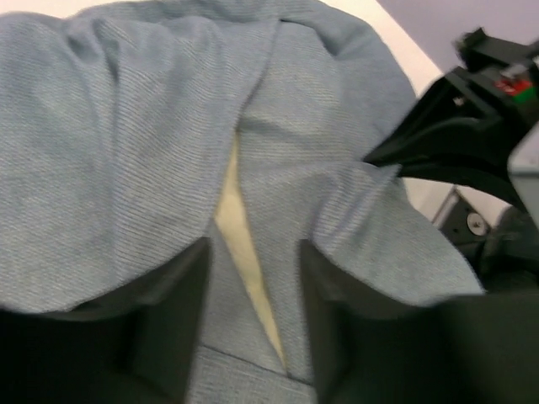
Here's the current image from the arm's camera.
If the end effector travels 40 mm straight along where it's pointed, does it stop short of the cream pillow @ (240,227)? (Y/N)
Y

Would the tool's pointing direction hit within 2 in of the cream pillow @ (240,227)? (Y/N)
N

